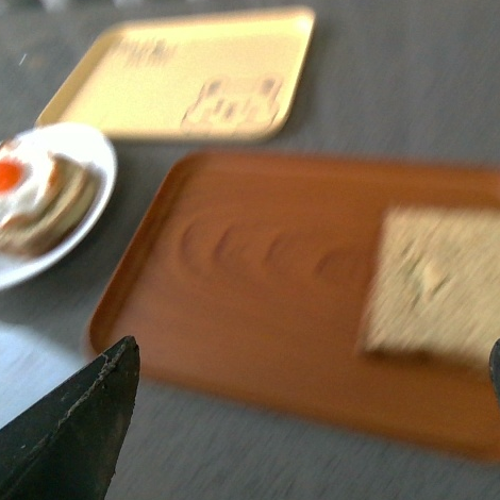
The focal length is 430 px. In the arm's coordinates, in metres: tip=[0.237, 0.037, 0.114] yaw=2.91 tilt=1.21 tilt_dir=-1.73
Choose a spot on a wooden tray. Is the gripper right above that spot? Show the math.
Wooden tray: pixel (238, 286)
Where the gripper would land: (352, 490)
Error right in the picture ≈ -0.072 m
Error up in the picture ≈ 0.140 m
Picture right, in the arm's axes = (cos(yaw), sin(yaw)) = (cos(2.91), sin(2.91)) = (-0.973, 0.230)
Picture up, in the arm's axes = (-sin(yaw), cos(yaw)) = (-0.230, -0.973)
Move = error right × picture right + error up × picture up = -0.072 × (-0.973, 0.230) + 0.140 × (-0.230, -0.973) = (0.038, -0.153) m
Target = tip + move = (0.237, 0.037) + (0.038, -0.153) = (0.275, -0.116) m
Distance to move = √(0.038² + (-0.153)²) = 0.158 m
Lined up (within 0.02 m)? 0.158 ≥ 0.02, so no
